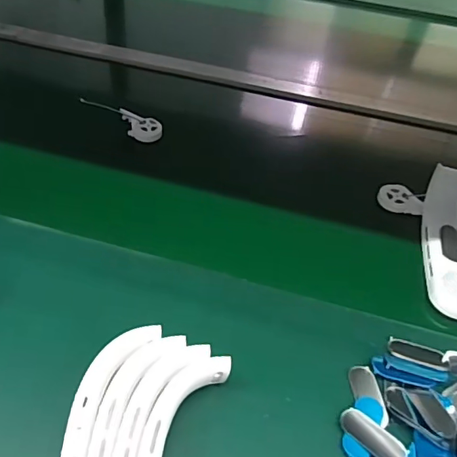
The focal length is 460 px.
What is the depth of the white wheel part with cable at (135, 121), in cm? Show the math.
Edges: (79, 100), (162, 127)
Real size: about 13.8 cm
Apparent size = sqrt((162 - 79)^2 + (127 - 100)^2) = 87 px
Depth = focal length * real size / apparent size = 460 * 13.8 / 87 = 73.0 cm
